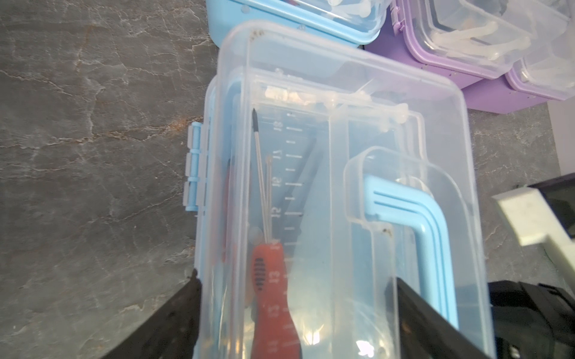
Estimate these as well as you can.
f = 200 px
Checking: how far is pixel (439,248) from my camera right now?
Around 8.7 cm
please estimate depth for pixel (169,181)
Around 17.1 cm
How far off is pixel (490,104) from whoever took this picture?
Around 31.0 cm
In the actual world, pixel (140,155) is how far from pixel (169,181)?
Around 3.0 cm
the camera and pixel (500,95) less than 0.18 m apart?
No
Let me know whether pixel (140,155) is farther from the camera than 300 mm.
No
